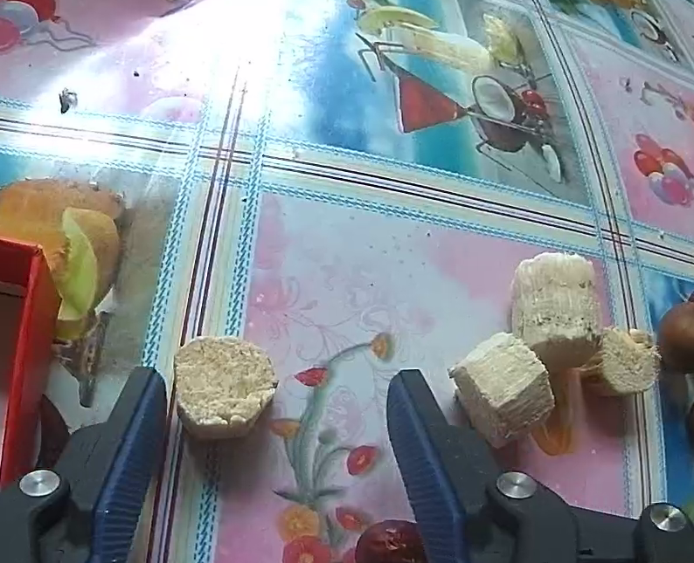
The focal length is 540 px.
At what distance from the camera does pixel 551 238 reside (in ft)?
0.61

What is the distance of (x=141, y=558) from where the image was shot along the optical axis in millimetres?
108

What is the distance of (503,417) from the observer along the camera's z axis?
12.5 cm

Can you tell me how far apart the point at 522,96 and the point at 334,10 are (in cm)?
8.9

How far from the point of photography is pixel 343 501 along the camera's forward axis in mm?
128

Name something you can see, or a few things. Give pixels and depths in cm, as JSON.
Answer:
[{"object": "round pale chunk", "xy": [225, 384], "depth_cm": 11.8}, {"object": "date", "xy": [392, 559], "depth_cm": 11.1}, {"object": "red box", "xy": [20, 349], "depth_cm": 8.9}]

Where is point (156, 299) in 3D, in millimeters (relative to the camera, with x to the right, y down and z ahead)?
(-50, 5, 137)

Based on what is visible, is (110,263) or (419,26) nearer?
(110,263)

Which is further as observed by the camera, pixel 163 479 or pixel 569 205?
pixel 569 205

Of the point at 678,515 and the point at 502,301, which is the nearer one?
the point at 678,515

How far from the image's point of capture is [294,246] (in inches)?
6.10

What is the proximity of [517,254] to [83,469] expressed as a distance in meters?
0.15

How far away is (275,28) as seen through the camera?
19.5cm

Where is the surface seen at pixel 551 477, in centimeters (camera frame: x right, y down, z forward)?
(6.2, 5.9, 14.6)

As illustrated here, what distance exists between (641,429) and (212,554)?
144mm

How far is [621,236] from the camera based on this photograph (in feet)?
0.65

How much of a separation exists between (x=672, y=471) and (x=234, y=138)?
0.19 m

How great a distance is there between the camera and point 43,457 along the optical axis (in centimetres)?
11.1
